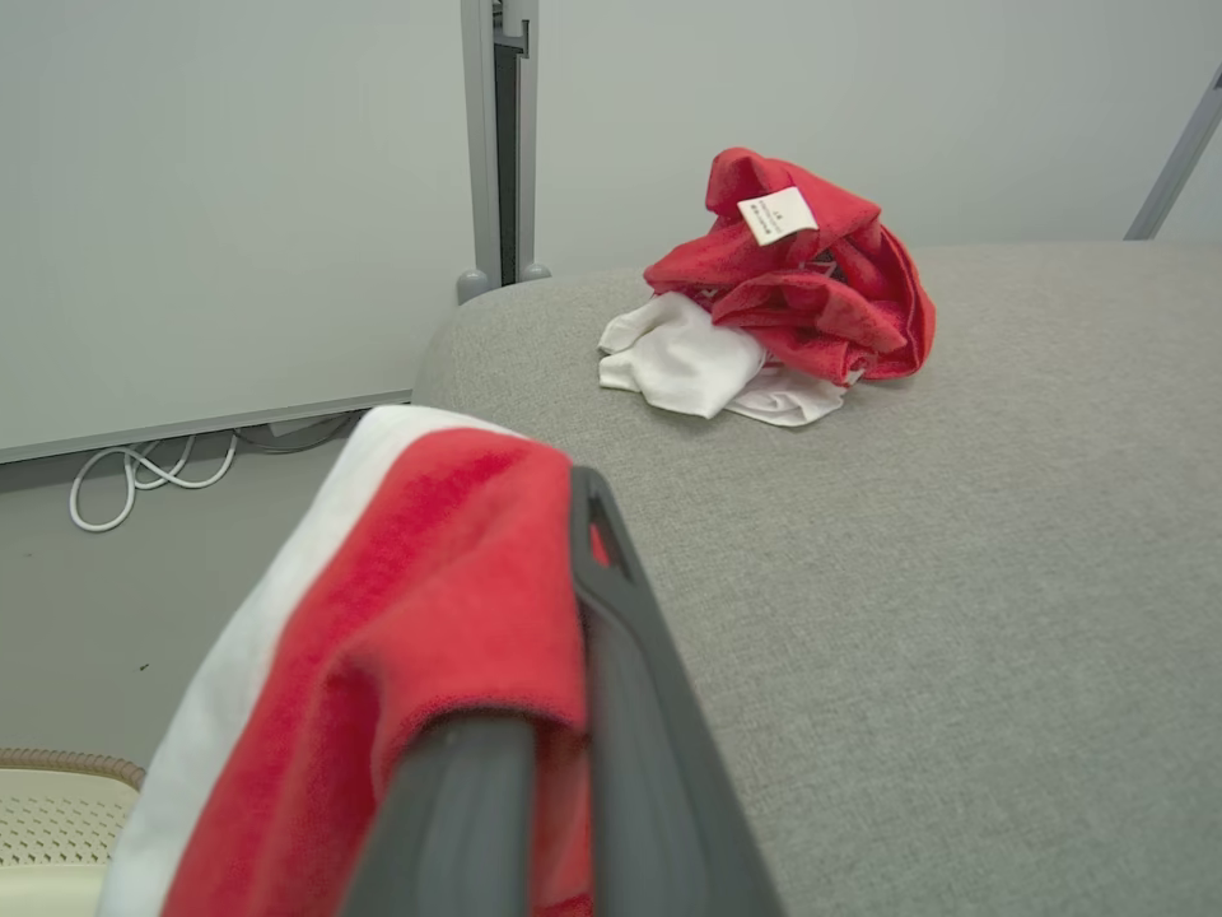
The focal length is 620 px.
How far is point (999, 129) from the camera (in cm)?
81.7
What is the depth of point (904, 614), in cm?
24.0
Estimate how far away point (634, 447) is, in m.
0.317
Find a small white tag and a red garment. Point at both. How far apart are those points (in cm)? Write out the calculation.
Small white tag: at (779, 214), depth ≈ 27.5 cm
Red garment: at (824, 294), depth ≈ 28.9 cm
Difference in the image plane ≈ 4.1 cm
Depth difference = 28.9 − 27.5 = 1.4 cm
Total distance = √(difference in the image plane² + depth difference²) = √(4.1² + 1.4²) = 4.3 cm
